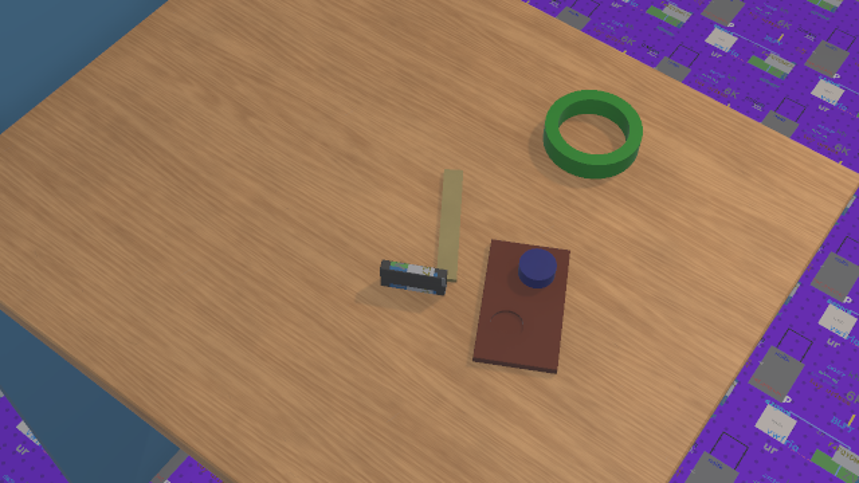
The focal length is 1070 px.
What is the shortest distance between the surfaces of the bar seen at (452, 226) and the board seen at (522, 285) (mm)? 28 mm.
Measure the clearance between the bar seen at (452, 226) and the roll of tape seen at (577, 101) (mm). 94 mm.
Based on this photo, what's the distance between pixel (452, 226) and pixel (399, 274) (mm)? 92 mm.
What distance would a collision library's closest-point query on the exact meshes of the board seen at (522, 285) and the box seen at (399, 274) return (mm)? 36 mm.
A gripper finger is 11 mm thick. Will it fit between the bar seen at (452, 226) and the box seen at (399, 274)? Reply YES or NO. NO.
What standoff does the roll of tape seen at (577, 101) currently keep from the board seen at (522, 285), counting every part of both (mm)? 99 mm.
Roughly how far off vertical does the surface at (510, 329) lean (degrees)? 89 deg.
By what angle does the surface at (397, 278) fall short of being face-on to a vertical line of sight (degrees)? 89 deg.
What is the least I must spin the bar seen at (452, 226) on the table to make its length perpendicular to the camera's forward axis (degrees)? 86 deg.
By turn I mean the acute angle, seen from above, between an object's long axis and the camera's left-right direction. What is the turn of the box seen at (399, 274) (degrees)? 10 deg.
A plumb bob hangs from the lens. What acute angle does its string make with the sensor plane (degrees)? 56 deg.
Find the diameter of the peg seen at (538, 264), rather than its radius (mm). 37 mm.
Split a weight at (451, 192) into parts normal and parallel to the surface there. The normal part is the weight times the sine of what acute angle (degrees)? 90 deg.
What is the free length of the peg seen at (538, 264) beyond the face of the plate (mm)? 16 mm.
